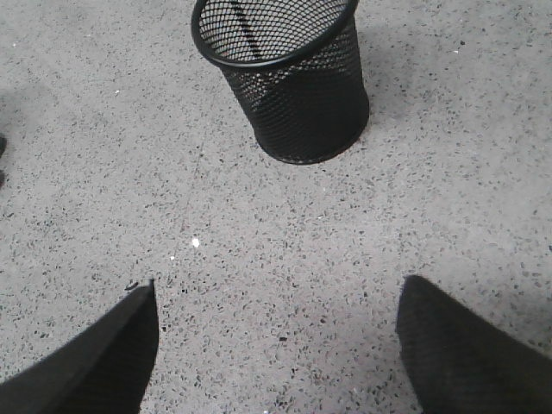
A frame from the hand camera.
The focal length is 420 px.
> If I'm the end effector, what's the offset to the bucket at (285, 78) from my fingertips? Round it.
0 cm to the right; 5 cm up; 12 cm forward.
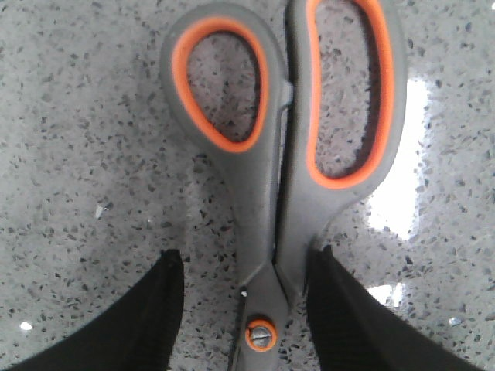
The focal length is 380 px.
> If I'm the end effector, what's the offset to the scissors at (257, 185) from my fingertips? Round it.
0 cm to the right; 2 cm up; 2 cm forward.
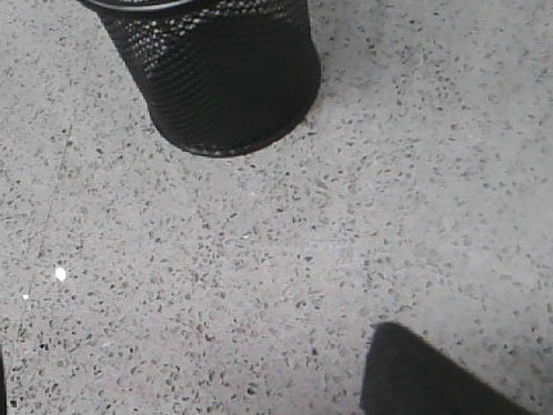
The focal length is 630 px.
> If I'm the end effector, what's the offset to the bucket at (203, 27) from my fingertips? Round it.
1 cm to the right; 5 cm up; 12 cm forward.
